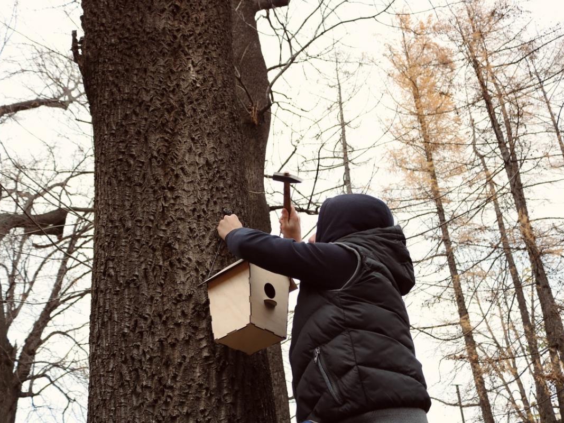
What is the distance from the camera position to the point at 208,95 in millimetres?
2076

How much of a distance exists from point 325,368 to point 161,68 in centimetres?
133

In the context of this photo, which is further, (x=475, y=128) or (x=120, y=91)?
(x=475, y=128)

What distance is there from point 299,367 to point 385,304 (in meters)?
0.35

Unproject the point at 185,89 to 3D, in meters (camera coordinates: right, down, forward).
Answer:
(-0.39, -0.49, 2.04)

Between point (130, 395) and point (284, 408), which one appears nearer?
point (130, 395)

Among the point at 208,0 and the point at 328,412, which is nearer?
the point at 328,412

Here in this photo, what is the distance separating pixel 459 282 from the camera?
397 inches

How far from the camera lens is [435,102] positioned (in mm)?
11190

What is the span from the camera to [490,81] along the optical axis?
714cm

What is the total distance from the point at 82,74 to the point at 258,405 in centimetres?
157

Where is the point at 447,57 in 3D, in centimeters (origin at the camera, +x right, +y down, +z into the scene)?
(285, -265, 862)

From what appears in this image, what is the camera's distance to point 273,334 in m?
1.76

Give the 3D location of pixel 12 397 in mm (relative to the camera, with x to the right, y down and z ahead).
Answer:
(-3974, 2745, 7470)

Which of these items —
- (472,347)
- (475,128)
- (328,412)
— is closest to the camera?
(328,412)

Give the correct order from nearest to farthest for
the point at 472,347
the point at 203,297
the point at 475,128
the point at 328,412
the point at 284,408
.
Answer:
the point at 328,412 → the point at 203,297 → the point at 284,408 → the point at 475,128 → the point at 472,347

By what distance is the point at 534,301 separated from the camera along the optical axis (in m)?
10.4

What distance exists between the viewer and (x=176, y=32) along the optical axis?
6.95ft

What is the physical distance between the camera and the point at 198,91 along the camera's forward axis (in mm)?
2057

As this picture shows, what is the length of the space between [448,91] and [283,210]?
7603 mm

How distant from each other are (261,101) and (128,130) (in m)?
2.76

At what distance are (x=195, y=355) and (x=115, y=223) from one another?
0.57 meters

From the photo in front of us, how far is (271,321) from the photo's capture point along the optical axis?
181cm
